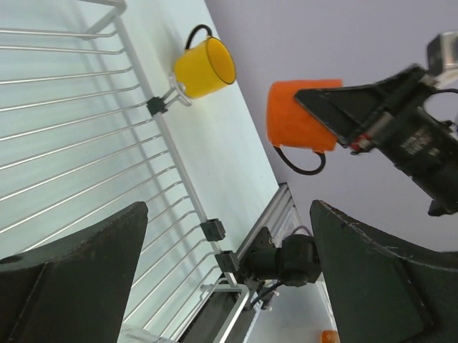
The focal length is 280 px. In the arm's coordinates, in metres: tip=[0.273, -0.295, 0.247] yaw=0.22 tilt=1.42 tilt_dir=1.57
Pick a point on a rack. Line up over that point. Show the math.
Rack: pixel (84, 153)
Where the gripper would land: (36, 250)
Error right in the image ≈ 0.023 m
Error up in the image ≈ 0.119 m
Image right, in the arm's axes = (cos(yaw), sin(yaw)) = (cos(0.22), sin(0.22)) = (0.976, 0.218)
Image up, in the arm's axes = (-sin(yaw), cos(yaw)) = (-0.218, 0.976)
Move = error right × image right + error up × image up = 0.023 × (0.976, 0.218) + 0.119 × (-0.218, 0.976) = (-0.003, 0.121) m
Goal = tip + move = (0.273, -0.295) + (-0.003, 0.121) = (0.270, -0.174) m
Distance to move = √((-0.003)² + 0.121²) = 0.121 m
Lined up before moving (within 0.02 m)? 0.121 ≥ 0.02, so no
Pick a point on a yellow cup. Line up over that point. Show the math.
Yellow cup: pixel (204, 69)
Where the gripper would land: (36, 250)
Error right in the image ≈ 0.153 m
Error up in the image ≈ 0.312 m
Image right, in the arm's axes = (cos(yaw), sin(yaw)) = (cos(0.22), sin(0.22)) = (0.976, 0.218)
Image up, in the arm's axes = (-sin(yaw), cos(yaw)) = (-0.218, 0.976)
Move = error right × image right + error up × image up = 0.153 × (0.976, 0.218) + 0.312 × (-0.218, 0.976) = (0.081, 0.338) m
Goal = tip + move = (0.273, -0.295) + (0.081, 0.338) = (0.354, 0.043) m
Distance to move = √(0.081² + 0.338²) = 0.348 m
Lined up before moving (within 0.02 m)? 0.348 ≥ 0.02, so no
